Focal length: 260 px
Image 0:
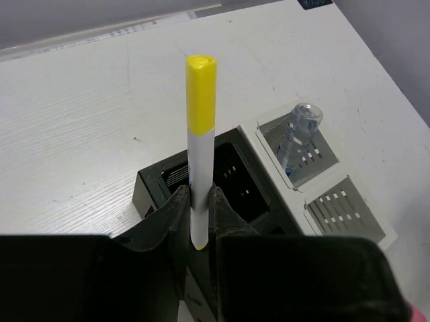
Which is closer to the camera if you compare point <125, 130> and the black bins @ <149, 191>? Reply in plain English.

Of point <125, 130> and the black bins @ <149, 191>, nearest the camera position is the black bins @ <149, 191>.

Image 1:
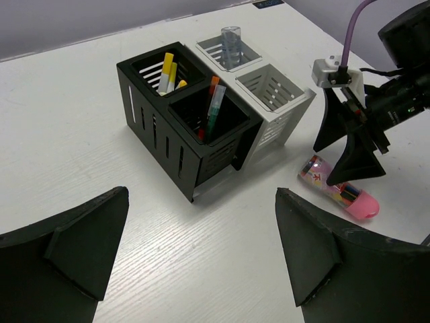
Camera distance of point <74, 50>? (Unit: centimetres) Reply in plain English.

Seen from the camera, point <74, 50> lies at a depth of 55.1 centimeters.

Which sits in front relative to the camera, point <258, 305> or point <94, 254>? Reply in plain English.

Comparing point <258, 305> with point <94, 254>, the nearer to the camera is point <94, 254>.

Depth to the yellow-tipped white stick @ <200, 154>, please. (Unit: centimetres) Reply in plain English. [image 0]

The camera's distance to the yellow-tipped white stick @ <200, 154> comes out to 12.8 centimeters.

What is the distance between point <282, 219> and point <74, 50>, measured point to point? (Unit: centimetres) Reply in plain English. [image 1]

Measured in 3D, the distance from point <282, 219> to point <74, 50> is 59.0 centimeters.

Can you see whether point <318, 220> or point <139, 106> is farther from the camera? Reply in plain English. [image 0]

Of point <318, 220> and point <139, 106>, the camera is farther from point <139, 106>.

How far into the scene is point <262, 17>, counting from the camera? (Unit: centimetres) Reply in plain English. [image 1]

Point <262, 17> appears at a camera distance of 73.3 centimeters.

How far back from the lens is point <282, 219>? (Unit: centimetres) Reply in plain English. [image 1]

The distance from the camera to point <282, 219> is 13.5 centimeters.

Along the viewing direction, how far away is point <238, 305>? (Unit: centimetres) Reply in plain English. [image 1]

The depth of point <238, 305> is 34.1 centimeters.

